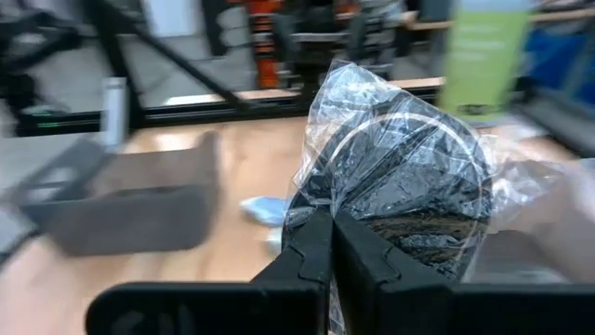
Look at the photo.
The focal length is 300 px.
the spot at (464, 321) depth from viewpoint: 0.035 m
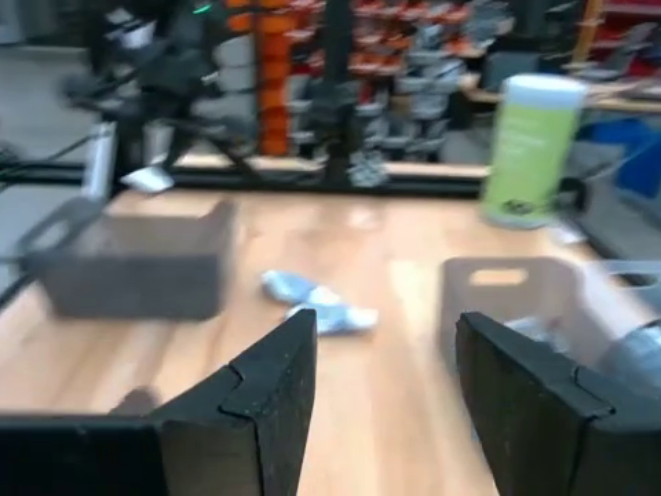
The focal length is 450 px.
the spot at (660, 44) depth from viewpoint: 3.107 m
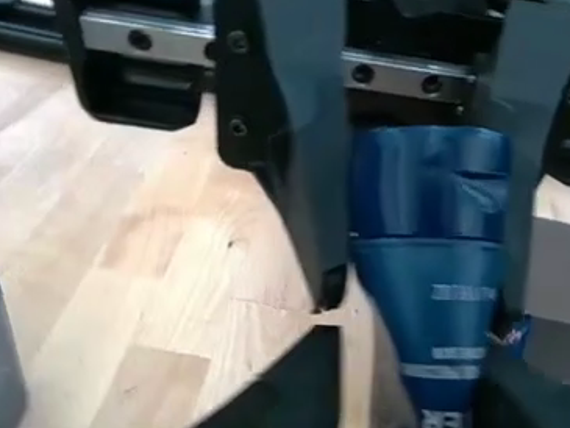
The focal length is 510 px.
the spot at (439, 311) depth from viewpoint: 0.079 m
